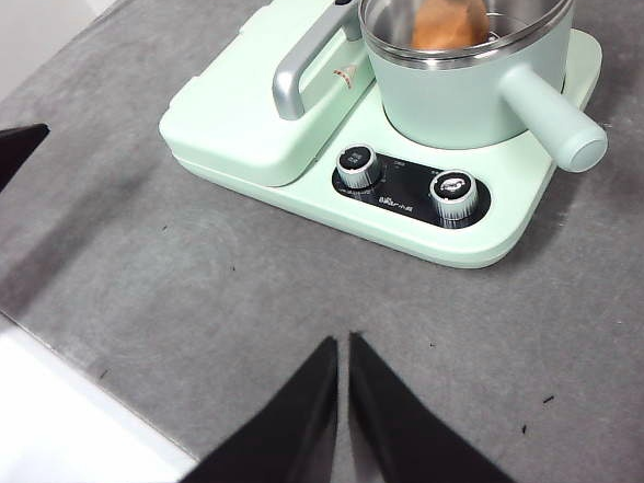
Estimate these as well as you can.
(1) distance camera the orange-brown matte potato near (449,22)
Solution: 358 mm or so.
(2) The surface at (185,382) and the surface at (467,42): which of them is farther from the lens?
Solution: The surface at (185,382), I'd say.
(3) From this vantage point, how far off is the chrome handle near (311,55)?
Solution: I'd say 411 mm.
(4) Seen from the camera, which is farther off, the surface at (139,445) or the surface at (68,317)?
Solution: The surface at (68,317), by depth.
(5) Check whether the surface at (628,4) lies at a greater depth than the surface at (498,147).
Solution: Yes.
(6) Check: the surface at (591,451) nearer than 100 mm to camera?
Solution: No.
